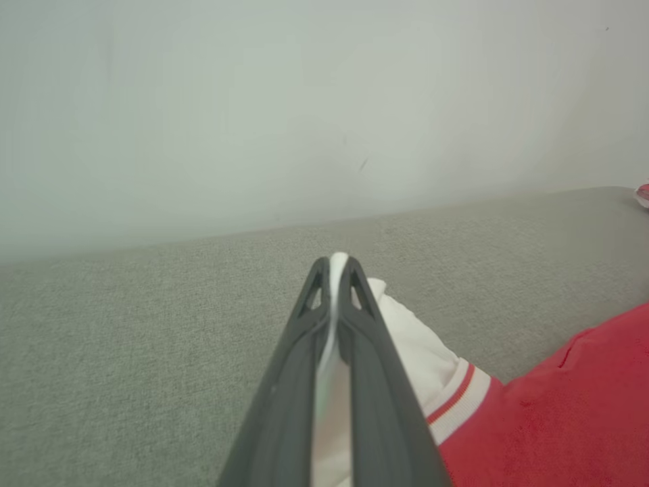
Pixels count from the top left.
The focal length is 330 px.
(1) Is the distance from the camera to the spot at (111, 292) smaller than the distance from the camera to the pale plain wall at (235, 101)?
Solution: Yes.
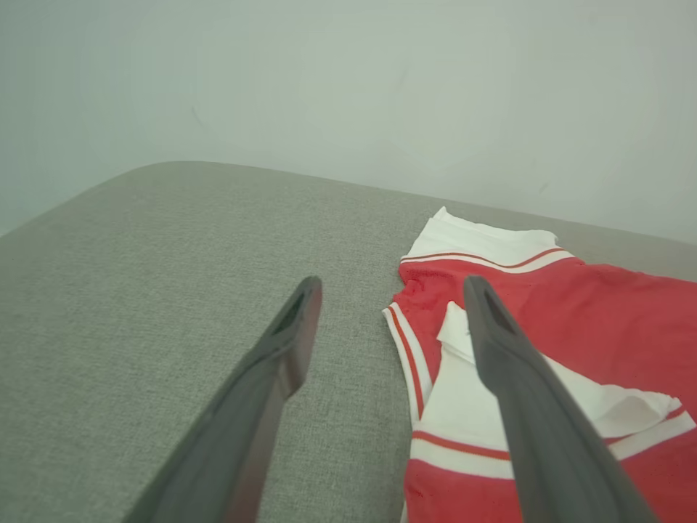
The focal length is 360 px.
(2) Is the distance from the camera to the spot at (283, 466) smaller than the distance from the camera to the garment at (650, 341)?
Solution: Yes.
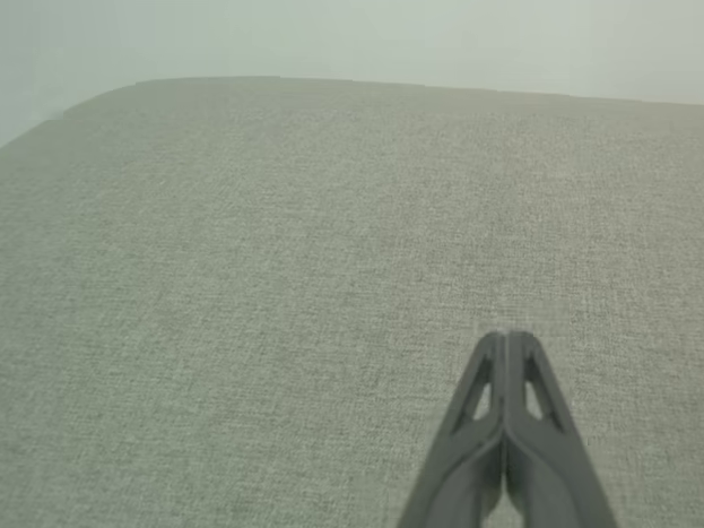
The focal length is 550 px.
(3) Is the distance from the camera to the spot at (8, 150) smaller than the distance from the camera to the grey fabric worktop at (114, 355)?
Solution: No.
